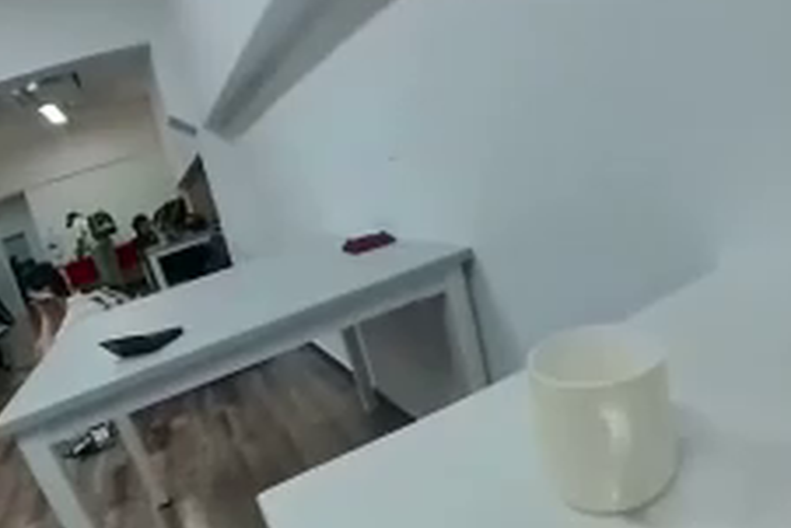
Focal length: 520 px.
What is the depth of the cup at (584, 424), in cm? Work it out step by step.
Physical size ≈ 7.9 cm
Endpoints: (536, 433), (674, 408)
Size in pixels = √((674 − 536)² + (433 − 408)²) = 140 px
Depth = focal length × physical size / size in pixels = 520 × 7.9 / 140 = 29.3 cm
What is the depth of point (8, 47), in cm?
255.8
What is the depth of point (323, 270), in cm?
130.7
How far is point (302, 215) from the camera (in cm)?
215.3
